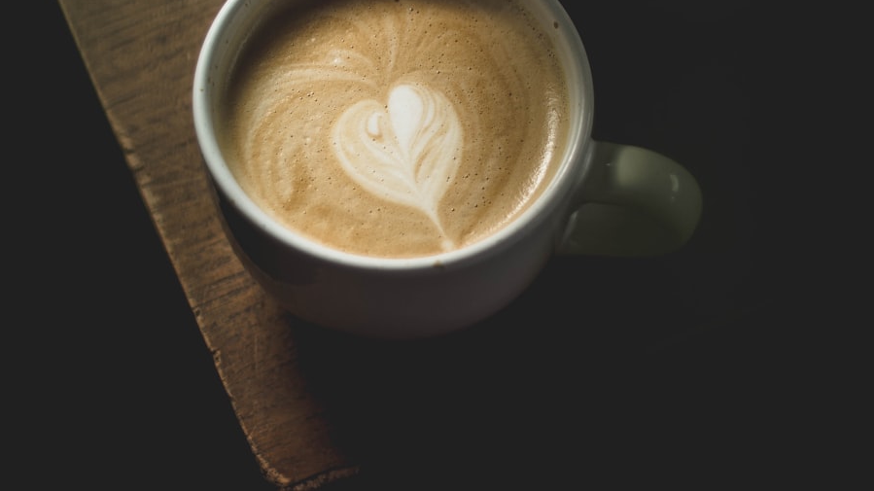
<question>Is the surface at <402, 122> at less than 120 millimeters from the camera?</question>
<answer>no</answer>
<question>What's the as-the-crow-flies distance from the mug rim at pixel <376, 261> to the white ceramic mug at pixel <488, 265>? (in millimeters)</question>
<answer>25 millimeters</answer>
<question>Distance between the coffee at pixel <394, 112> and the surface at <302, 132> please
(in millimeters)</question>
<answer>23 millimeters</answer>
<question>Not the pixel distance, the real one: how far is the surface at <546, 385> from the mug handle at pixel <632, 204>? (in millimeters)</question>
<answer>67 millimeters</answer>
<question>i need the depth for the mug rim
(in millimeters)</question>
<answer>270 millimeters</answer>
